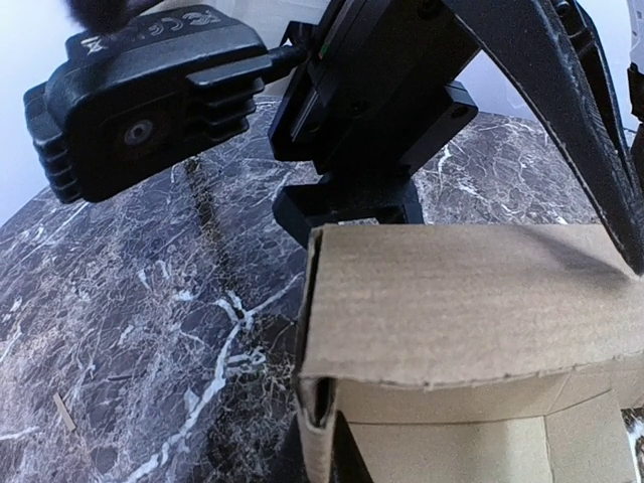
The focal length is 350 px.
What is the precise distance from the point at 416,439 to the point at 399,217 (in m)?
0.099

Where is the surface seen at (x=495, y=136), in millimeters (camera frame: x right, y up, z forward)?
(221, 129, 365)

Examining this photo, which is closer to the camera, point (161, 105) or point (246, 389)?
point (161, 105)

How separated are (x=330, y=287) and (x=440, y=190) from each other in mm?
246

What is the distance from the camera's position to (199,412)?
15.3 centimetres

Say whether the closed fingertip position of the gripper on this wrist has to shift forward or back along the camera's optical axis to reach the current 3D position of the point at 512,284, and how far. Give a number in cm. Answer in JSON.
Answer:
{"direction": "back", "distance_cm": 2.9}

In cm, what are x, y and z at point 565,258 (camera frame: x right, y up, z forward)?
(6.2, -0.4, 6.9)

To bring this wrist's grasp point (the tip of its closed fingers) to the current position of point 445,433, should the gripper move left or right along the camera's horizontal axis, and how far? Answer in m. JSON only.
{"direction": "right", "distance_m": 0.056}

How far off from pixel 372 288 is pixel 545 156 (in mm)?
379

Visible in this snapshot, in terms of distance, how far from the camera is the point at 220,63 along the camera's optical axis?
6.2 centimetres

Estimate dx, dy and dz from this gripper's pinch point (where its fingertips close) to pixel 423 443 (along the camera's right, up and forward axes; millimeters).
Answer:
(45, -33, 36)

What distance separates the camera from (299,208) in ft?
0.418

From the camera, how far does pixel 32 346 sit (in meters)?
0.181

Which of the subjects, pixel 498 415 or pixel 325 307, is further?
pixel 498 415

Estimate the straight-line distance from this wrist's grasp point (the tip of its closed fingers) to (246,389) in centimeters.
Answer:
8.2

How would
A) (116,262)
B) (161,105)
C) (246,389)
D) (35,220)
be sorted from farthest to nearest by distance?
1. (35,220)
2. (116,262)
3. (246,389)
4. (161,105)

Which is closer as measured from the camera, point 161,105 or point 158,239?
point 161,105

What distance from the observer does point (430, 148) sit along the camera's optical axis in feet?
0.451

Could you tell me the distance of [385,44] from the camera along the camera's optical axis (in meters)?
0.078

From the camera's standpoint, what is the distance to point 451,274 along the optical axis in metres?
0.068

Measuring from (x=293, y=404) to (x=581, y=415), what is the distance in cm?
14.4

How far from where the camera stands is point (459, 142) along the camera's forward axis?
0.353 meters

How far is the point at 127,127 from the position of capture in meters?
0.058

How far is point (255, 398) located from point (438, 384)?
135 mm

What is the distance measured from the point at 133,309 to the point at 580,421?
0.266 meters

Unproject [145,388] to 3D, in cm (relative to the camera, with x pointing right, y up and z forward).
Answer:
(-9.2, -8.0, 16.3)

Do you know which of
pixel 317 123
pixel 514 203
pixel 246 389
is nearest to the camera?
pixel 317 123
